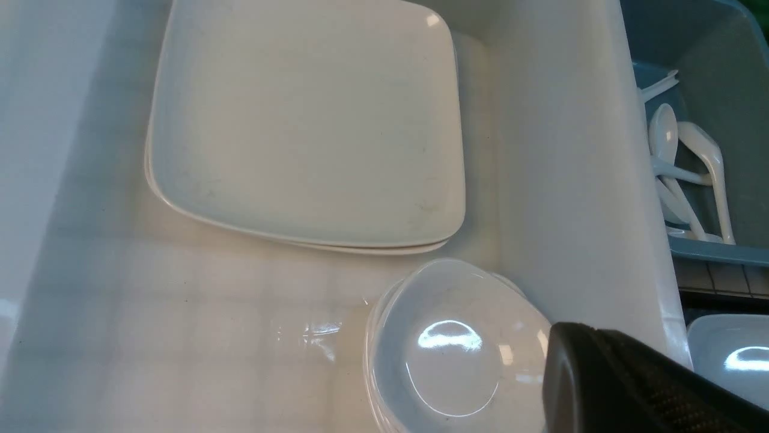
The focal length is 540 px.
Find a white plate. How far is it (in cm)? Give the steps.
Pixel: (305, 134)
Opposite edges: (152, 123), (459, 123)
Size in the image = 459 − 152 = 307 px
True size ≈ 24.3 cm
Depth = focal length × true size / size in the image = 540 × 24.3 / 307 = 42.7 cm
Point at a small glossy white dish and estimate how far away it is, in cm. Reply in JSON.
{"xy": [727, 335], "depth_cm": 49.6}
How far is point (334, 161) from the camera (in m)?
0.427
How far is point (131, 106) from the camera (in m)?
0.413
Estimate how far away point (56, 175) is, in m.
0.374
